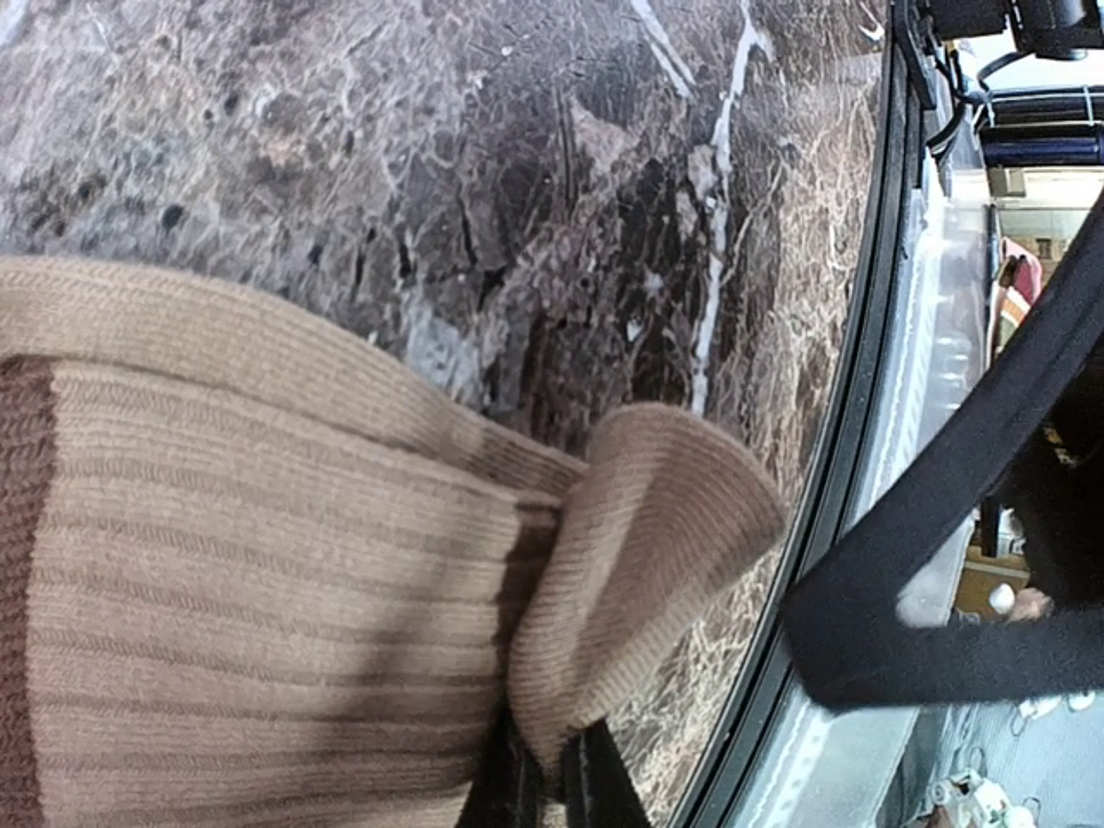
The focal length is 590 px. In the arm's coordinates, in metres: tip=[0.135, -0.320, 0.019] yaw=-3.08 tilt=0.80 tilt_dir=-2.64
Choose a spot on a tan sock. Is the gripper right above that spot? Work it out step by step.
Tan sock: at (261, 589)
Where the gripper would land: (521, 712)
Offset right in the image ~ -0.044 m
Offset up in the image ~ 0.038 m
Image right, in the arm's axes = (cos(yaw), sin(yaw)) = (cos(-3.08), sin(-3.08)) = (-0.998, -0.062)
Image up, in the arm's axes = (-sin(yaw), cos(yaw)) = (0.062, -0.998)
Move = offset right * image right + offset up * image up = -0.044 * (-0.998, -0.062) + 0.038 * (0.062, -0.998) = (0.046, -0.035) m
New position = tip + move = (0.135, -0.320) + (0.046, -0.035) = (0.181, -0.355) m
Distance to move = sqrt(0.046**2 + (-0.035)**2) = 0.058 m
Lined up (within 0.02 m)? 0.058 >= 0.02, so no
